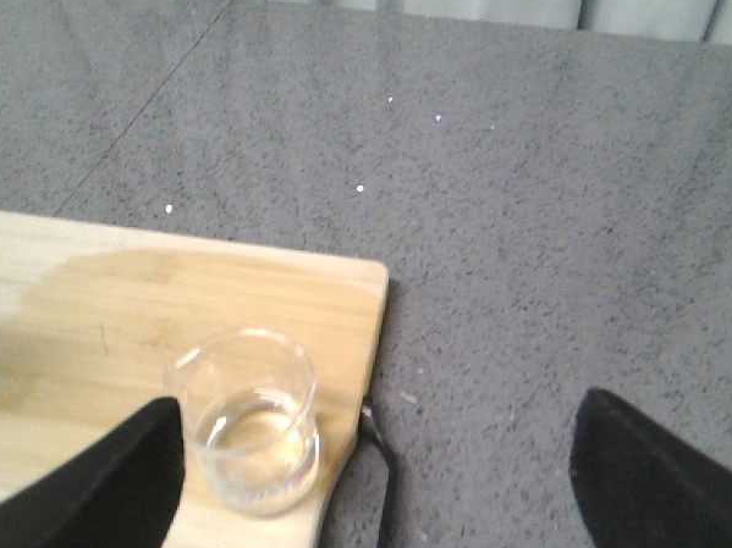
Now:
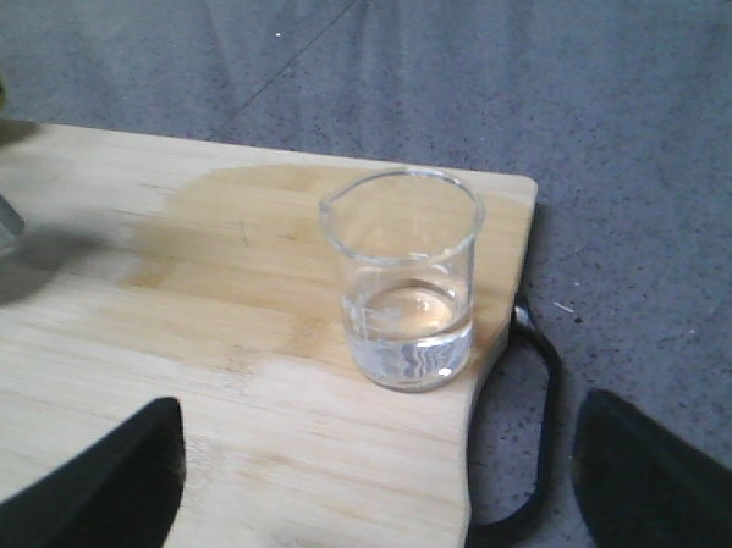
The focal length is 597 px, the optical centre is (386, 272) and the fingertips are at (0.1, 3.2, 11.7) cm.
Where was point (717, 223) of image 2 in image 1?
[542, 300]
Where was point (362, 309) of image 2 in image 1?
[213, 453]
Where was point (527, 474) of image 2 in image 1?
out of view
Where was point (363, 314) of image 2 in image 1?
[214, 459]
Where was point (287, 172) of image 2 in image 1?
[148, 260]
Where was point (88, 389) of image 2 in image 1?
out of view
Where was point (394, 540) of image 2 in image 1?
out of view
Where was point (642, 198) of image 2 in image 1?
[482, 272]
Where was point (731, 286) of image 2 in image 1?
[547, 368]
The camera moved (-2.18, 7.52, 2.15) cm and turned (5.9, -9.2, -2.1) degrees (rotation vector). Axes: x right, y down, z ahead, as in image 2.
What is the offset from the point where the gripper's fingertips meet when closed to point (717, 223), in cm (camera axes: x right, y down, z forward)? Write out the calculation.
Same point in image 1: (542, 300)
Lens distortion: small
Without the rotation = (542, 300) rotated by (-5.9, 9.2, 2.1) degrees = (650, 374)
Parallax in y = 374 − 223 = 151 px
Pixels from centre = 374 − 272 = 102 px
Depth = (focal length × move down − pixels from centre × move ahead) / parallax = (597 × 7.52 − 102 × 2.15) / 151 = (4489.44 − 219.3) / 151 = 4270.14 / 151 = 28.3 cm
Right of the camera ≈ 15.5 cm
Down from the camera ≈ -2.3 cm
From the fingertips = (right, down, depth) − fingertips = (15.5, -2.3, 28.3) − (0.1, 3.2, 11.7) = (15.4, -5.5, 16.6) cm
Between the fingers? no
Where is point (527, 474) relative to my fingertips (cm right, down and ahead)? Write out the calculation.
Same point in image 1: out of view, so can't triangulate
Depth ≈ 19.4 cm
Right of the camera = (x − centre x) × depth / focal length = (527 − 386) × 19.4 / 597 = 4.6 cm
Down from the camera = (y − centre y) × depth / focal length = (474 − 272) × 19.4 / 597 = 6.6 cm
From the fingertips = (right, down, depth) − fingertips = (4.6, 6.6, 19.4) − (0.1, 3.2, 11.7) = (4.5, 3.4, 7.7) cm
Between the fingers? no
